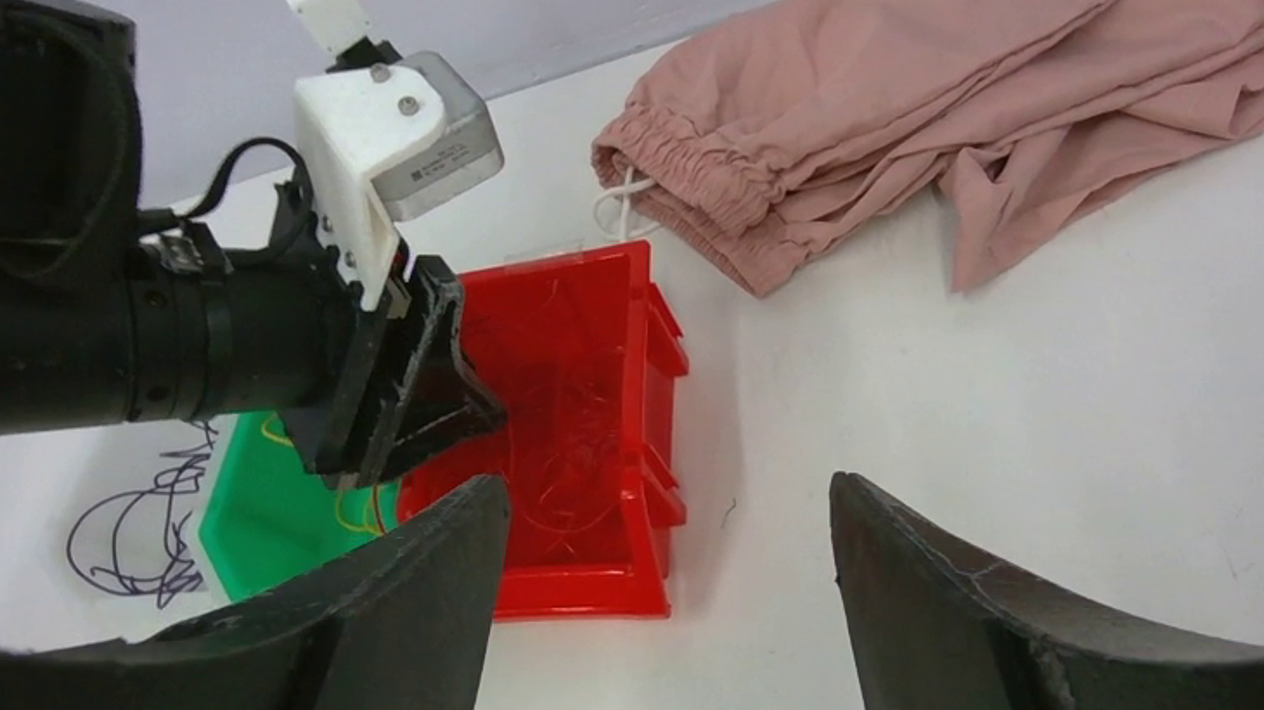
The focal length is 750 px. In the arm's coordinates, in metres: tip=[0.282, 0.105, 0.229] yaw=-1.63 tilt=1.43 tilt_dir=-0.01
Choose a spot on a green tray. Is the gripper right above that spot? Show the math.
Green tray: pixel (274, 534)
Where the gripper would land: (832, 680)
Offset right in the image ≈ -0.293 m
Offset up in the image ≈ 0.087 m
Image right, in the arm's axes = (cos(yaw), sin(yaw)) = (cos(-1.63), sin(-1.63)) = (-0.059, -0.998)
Image up, in the arm's axes = (-sin(yaw), cos(yaw)) = (0.998, -0.059)
Move = offset right × image right + offset up × image up = -0.293 × (-0.059, -0.998) + 0.087 × (0.998, -0.059) = (0.104, 0.287) m
New position = tip + move = (0.282, 0.105) + (0.104, 0.287) = (0.386, 0.392) m
Length of the move = √(0.104² + 0.287²) = 0.305 m
Lined up (within 0.02 m)? 0.305 ≥ 0.02, so no
